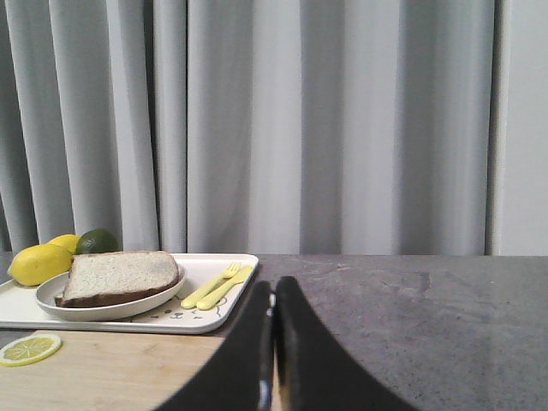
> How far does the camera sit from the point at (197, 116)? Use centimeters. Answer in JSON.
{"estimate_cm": 77.5}
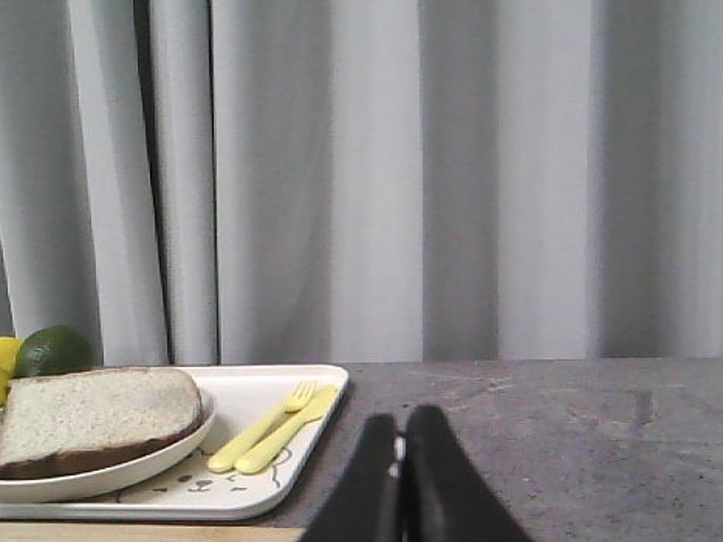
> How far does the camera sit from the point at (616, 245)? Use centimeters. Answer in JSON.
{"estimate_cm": 76.0}
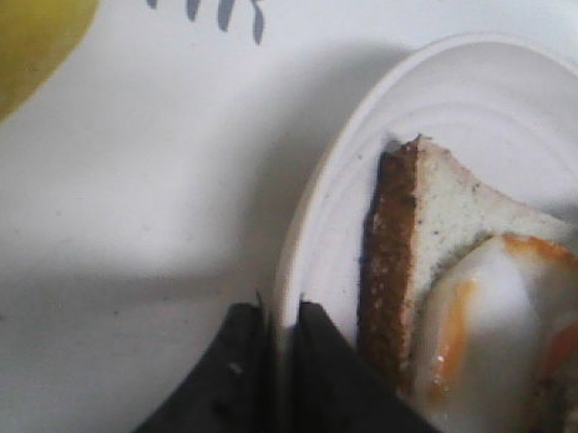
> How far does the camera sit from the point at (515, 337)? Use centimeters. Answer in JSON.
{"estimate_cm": 16.6}
